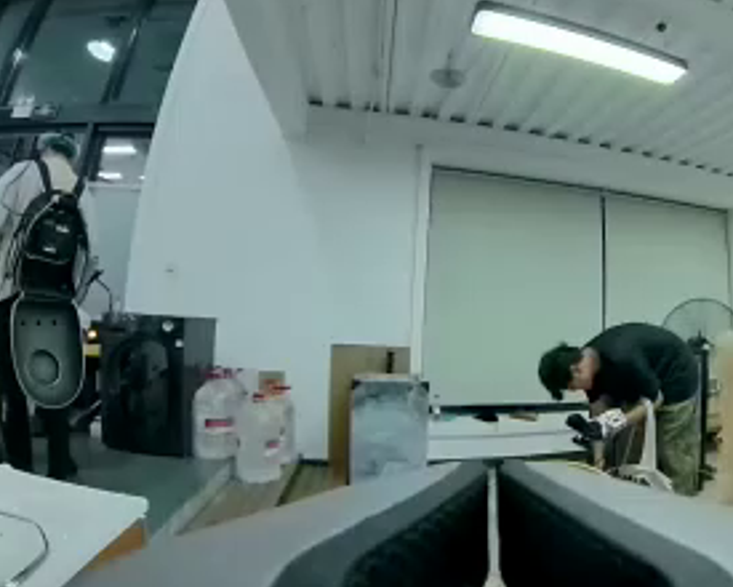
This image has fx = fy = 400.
* **larger camera distance the spot at <497, 252> or the spot at <286, 52>:** spot at <497, 252>
* **larger camera distance the spot at <691, 449> or the spot at <187, 182>:** spot at <187, 182>
* **estimated depth of the spot at <315, 292> (metres):** 3.03
* **the spot at <478, 278> depth value (metres):** 3.08
* **depth reading for the spot at <435, 289> (metres):** 3.08
* **3D dist the spot at <286, 52> to the spot at <315, 292> (metres):** 1.62
* **range the spot at <691, 449> to the spot at <187, 182> (metres):** 3.78
